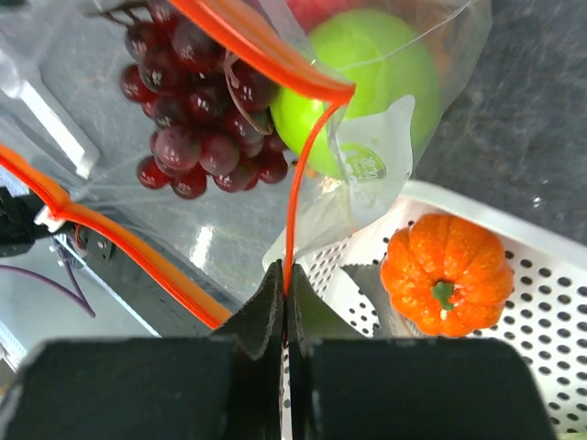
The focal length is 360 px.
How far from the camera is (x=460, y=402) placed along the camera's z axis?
0.097 ft

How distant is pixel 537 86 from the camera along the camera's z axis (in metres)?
0.217

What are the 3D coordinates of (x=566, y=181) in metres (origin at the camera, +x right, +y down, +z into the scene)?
(0.171, -0.024, 0.222)

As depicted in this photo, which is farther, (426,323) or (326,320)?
(426,323)

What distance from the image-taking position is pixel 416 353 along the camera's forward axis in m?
0.032

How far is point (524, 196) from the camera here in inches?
9.24

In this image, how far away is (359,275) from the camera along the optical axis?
0.300 m

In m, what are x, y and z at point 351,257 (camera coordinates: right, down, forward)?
(0.050, 0.030, 0.299)

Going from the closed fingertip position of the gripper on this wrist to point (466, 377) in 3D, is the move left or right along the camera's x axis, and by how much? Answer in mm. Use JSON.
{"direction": "right", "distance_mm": 17}

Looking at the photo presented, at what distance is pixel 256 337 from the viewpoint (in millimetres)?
74

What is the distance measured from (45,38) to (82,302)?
14.69 inches

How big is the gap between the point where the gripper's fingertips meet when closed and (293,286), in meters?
0.037

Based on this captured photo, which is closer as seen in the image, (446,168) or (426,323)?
(426,323)

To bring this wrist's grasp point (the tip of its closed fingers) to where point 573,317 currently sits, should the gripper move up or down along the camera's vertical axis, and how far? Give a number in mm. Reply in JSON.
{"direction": "down", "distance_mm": 43}

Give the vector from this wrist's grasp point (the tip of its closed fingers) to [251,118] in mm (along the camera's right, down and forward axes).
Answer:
(-18, -70, 25)

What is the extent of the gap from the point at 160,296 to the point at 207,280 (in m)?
0.091

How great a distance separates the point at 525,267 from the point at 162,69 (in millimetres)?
252

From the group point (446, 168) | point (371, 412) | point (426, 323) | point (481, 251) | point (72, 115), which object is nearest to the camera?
point (371, 412)

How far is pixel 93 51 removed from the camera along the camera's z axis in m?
0.412

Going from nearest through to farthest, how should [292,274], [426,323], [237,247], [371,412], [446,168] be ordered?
[371,412] < [292,274] < [426,323] < [446,168] < [237,247]

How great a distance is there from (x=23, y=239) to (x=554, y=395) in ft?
1.821

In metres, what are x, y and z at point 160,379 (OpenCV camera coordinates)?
(-0.011, 0.014, 0.031)

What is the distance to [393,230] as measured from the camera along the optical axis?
0.279 metres

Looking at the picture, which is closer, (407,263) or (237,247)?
(407,263)

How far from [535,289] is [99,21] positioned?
1.604 ft

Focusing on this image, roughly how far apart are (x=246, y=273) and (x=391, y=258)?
0.596 ft

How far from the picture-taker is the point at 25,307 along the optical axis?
2.267 feet
